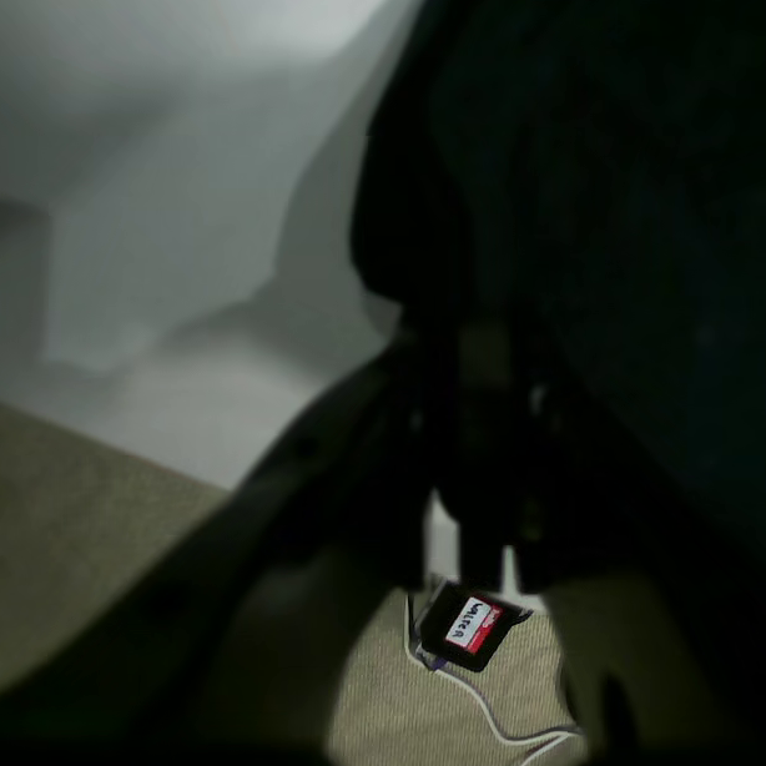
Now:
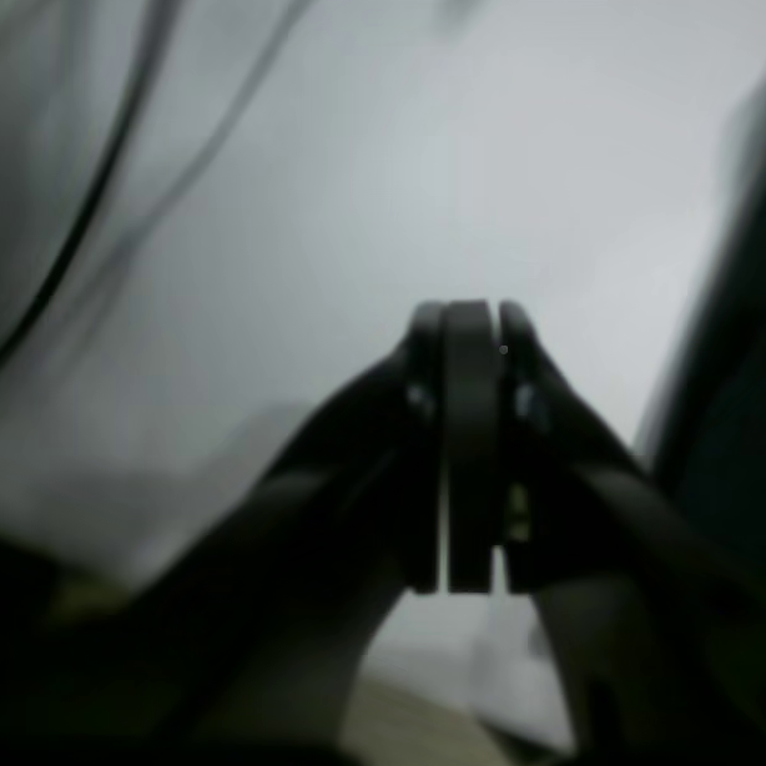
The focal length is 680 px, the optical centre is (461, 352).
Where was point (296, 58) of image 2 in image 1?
out of view
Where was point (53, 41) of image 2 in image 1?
out of view
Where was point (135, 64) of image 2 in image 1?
out of view
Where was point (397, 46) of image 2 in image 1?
out of view
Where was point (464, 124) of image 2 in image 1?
out of view
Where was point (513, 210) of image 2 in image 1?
out of view
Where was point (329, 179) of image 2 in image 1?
out of view
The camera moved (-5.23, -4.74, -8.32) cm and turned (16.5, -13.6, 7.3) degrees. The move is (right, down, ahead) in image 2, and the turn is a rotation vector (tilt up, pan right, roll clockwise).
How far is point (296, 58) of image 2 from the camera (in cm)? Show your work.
Match in image 1: out of view, so can't triangulate
Estimated depth ~ 23.9 cm
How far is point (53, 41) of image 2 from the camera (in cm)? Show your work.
Match in image 1: out of view, so can't triangulate
Estimated depth ~ 24.1 cm
